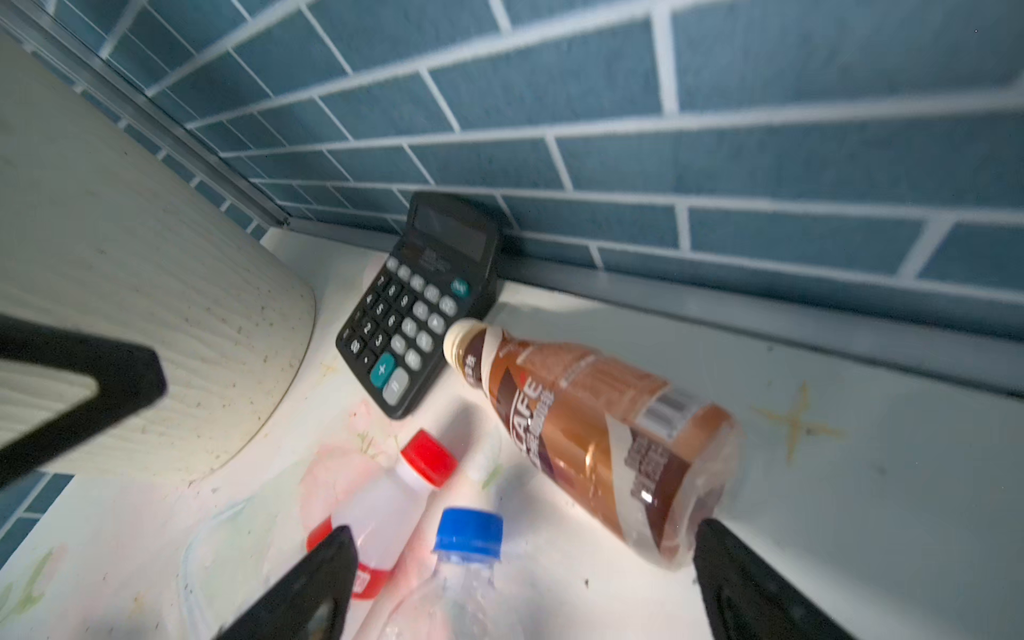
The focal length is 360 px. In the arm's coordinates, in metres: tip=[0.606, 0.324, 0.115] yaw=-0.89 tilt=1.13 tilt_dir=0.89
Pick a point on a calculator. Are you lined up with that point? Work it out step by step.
Calculator: pixel (435, 283)
Where the gripper would land if it went straight down: (601, 568)
Offset right in the picture ≈ -0.093 m
Offset up in the picture ≈ 0.172 m
Picture right, in the arm's axes = (cos(yaw), sin(yaw)) = (cos(-0.89), sin(-0.89)) = (0.629, -0.777)
Picture up, in the arm's axes = (-sin(yaw), cos(yaw)) = (0.777, 0.629)
Move = offset right · picture right + offset up · picture up = -0.093 · (0.629, -0.777) + 0.172 · (0.777, 0.629) = (0.075, 0.180) m
Goal = tip + move = (0.606, 0.324) + (0.075, 0.180) = (0.681, 0.504) m
Length of the move = √(0.075² + 0.180²) = 0.195 m
Lined up (within 0.02 m)? 0.195 ≥ 0.02, so no
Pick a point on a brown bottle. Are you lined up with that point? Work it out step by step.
Brown bottle: pixel (638, 447)
Where the gripper would land if it went straight down: (601, 568)
Offset right in the picture ≈ 0.032 m
Offset up in the picture ≈ 0.025 m
Picture right, in the arm's axes = (cos(yaw), sin(yaw)) = (cos(-0.89), sin(-0.89)) = (0.629, -0.777)
Picture up, in the arm's axes = (-sin(yaw), cos(yaw)) = (0.777, 0.629)
Move = offset right · picture right + offset up · picture up = 0.032 · (0.629, -0.777) + 0.025 · (0.777, 0.629) = (0.040, -0.009) m
Goal = tip + move = (0.606, 0.324) + (0.040, -0.009) = (0.646, 0.315) m
Length of the move = √(0.040² + (-0.009)²) = 0.041 m
Lined up (within 0.02 m)? 0.041 ≥ 0.02, so no
